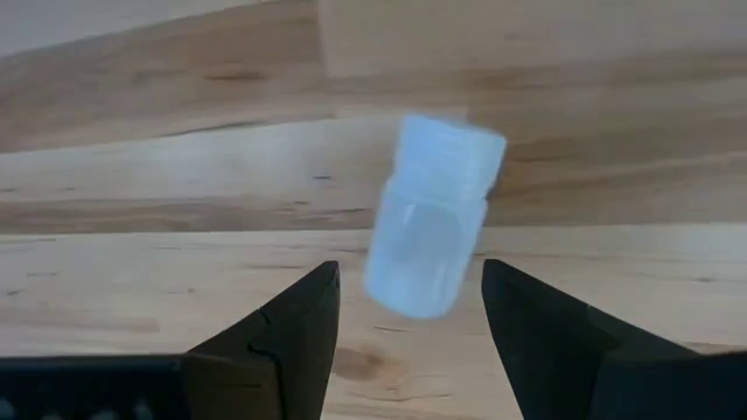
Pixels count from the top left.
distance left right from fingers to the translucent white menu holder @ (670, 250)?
Not in frame
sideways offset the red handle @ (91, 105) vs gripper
Not found
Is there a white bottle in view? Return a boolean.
True
